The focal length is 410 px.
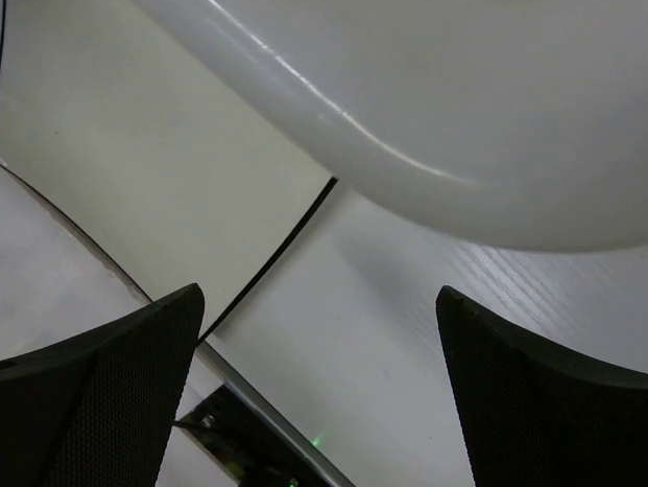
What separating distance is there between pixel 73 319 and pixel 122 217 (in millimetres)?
182

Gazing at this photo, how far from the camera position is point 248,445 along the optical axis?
1.175ft

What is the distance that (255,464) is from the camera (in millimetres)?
354

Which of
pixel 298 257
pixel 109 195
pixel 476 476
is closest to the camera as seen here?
pixel 476 476

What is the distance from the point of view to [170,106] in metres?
0.23

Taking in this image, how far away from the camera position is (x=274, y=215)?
23.6 centimetres

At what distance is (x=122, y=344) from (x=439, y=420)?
8.60 inches

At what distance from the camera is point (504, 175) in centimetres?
17.0

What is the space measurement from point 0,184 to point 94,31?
0.20 metres

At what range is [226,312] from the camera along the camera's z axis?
0.972 ft

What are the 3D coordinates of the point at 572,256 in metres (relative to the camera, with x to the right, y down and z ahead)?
(0.107, 0.006, 0.173)

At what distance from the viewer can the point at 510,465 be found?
0.277ft

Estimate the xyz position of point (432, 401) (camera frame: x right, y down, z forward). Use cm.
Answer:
(6.7, 9.7, 24.9)

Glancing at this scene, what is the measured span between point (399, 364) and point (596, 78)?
0.580 feet

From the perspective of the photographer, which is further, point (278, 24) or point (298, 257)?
point (298, 257)

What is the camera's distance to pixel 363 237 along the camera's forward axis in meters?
0.22

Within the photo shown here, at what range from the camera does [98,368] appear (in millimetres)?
84

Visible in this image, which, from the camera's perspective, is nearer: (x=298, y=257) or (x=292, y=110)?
(x=292, y=110)

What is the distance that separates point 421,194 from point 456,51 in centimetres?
6.2

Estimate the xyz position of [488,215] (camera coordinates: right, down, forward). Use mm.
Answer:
(74, -12, 181)

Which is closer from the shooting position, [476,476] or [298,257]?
[476,476]

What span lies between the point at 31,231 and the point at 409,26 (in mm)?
368

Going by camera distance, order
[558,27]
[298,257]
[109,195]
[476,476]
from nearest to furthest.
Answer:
1. [476,476]
2. [558,27]
3. [298,257]
4. [109,195]
